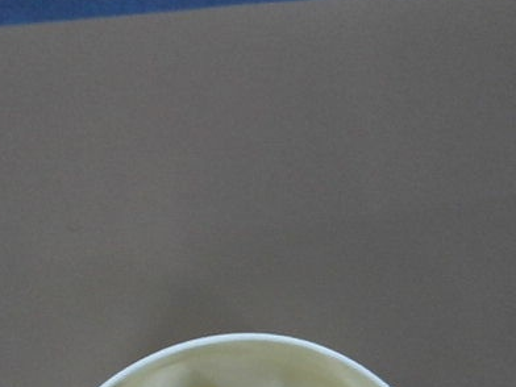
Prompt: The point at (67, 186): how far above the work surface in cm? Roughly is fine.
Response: Roughly 0 centimeters.

